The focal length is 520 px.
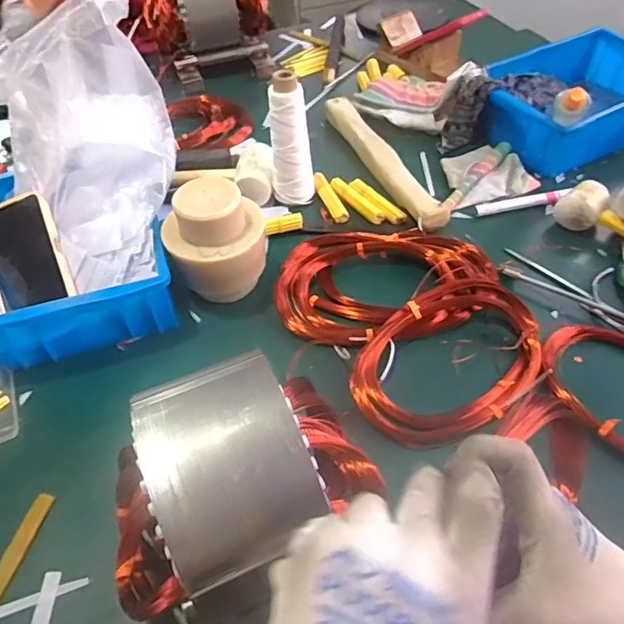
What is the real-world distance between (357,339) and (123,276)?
10.37 inches

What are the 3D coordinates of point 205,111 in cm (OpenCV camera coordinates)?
(-17.9, -33.6, 87.0)

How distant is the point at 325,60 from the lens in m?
0.99

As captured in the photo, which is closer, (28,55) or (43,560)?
(43,560)

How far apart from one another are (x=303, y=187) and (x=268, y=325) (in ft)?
0.73

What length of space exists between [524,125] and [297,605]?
71.8cm

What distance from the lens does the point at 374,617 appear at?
201 millimetres

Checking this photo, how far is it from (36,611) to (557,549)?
0.39m

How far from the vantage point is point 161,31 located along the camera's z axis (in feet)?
3.03

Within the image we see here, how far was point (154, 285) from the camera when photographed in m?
0.54

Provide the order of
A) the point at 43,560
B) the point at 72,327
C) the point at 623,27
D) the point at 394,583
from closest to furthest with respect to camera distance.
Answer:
the point at 394,583, the point at 43,560, the point at 72,327, the point at 623,27

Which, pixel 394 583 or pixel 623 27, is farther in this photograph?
pixel 623 27

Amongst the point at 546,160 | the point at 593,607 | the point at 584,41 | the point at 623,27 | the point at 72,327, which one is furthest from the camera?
the point at 623,27

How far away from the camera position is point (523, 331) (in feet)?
1.81

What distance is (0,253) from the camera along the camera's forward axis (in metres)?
0.58

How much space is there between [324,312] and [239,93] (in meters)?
0.61

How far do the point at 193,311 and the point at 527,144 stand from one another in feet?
1.74

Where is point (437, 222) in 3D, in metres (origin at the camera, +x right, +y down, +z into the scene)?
(0.162, -0.116, 0.668)

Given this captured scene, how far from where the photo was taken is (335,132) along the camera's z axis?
0.86 meters

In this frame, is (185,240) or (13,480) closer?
(13,480)

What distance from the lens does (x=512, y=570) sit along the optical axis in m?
0.28

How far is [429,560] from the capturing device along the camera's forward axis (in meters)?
0.21

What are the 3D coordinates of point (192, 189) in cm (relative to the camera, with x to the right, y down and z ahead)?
(-12.7, -13.1, 55.1)
